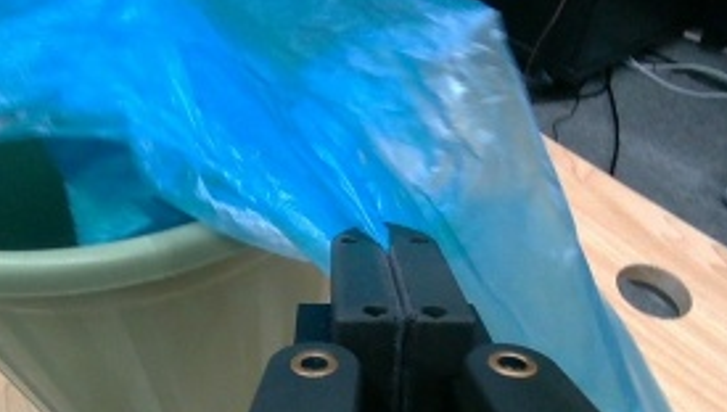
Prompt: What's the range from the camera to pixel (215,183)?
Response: 13.4 cm

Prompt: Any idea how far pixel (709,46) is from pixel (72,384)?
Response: 232.1 cm

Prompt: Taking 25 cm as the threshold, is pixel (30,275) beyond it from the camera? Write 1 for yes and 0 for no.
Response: 0

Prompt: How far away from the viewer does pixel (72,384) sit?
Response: 18.0 cm

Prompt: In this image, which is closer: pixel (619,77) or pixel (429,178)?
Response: pixel (429,178)

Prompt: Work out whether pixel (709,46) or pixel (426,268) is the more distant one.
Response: pixel (709,46)

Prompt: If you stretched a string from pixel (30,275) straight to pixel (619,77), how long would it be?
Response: 200.0 cm

